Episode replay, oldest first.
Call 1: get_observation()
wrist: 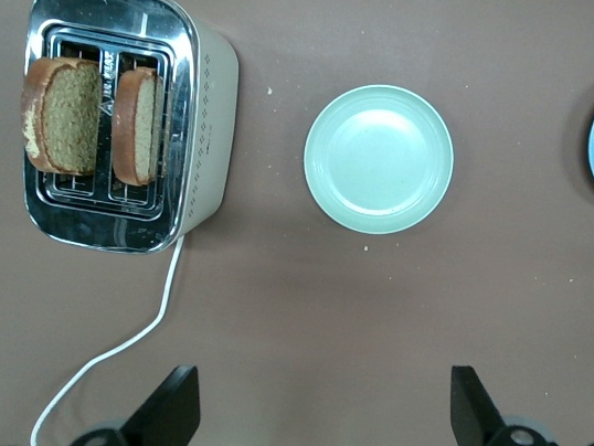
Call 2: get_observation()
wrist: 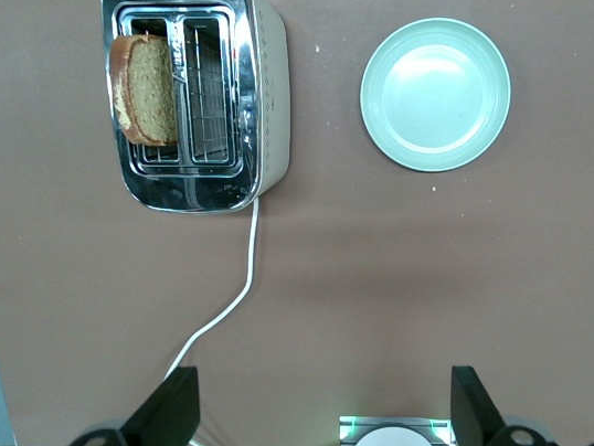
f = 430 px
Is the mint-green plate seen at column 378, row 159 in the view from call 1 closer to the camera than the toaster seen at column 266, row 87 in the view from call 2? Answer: no
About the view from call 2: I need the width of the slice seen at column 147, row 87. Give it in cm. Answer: approx. 6.5 cm
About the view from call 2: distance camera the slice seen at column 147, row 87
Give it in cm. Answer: approx. 40.9 cm
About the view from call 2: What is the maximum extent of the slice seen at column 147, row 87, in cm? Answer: approx. 10.2 cm
